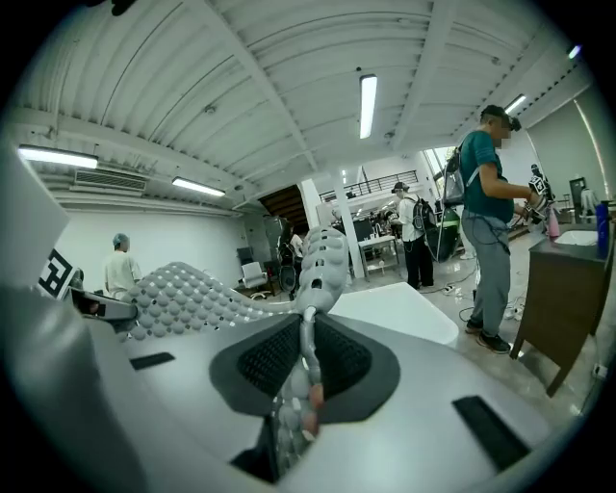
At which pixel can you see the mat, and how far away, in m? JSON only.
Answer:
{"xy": [188, 295], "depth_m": 0.259}

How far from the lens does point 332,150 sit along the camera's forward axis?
2.708m

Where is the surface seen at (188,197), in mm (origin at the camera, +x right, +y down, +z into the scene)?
(-2922, -1118, 2811)

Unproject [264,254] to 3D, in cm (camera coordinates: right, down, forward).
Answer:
(-153.7, 36.4, 481.6)

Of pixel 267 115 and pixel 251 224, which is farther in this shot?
pixel 251 224

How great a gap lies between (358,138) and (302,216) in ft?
8.891

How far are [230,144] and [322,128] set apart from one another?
1.495m

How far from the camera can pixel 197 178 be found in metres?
2.289

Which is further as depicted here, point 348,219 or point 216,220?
point 216,220

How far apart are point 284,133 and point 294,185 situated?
1.926 m

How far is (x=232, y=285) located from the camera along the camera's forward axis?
3916 mm

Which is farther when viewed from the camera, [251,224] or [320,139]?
[251,224]

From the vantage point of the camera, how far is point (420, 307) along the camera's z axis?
0.666m

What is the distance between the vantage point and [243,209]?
13.766ft

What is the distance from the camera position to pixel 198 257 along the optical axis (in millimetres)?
3060

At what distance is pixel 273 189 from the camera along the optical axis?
3.457 metres

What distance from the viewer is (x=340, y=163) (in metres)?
3.053

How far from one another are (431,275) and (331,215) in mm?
3251
